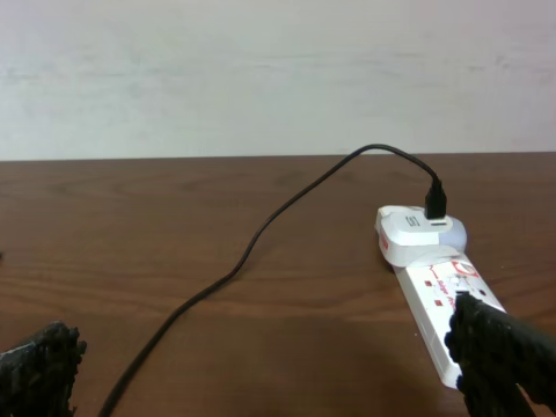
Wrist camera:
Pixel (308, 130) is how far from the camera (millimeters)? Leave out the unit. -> 589
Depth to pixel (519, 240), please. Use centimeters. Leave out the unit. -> 41.0
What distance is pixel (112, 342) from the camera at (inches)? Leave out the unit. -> 11.6
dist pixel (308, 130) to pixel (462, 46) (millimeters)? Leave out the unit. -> 235
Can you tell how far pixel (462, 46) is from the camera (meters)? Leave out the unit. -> 0.531
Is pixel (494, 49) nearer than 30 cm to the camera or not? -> no
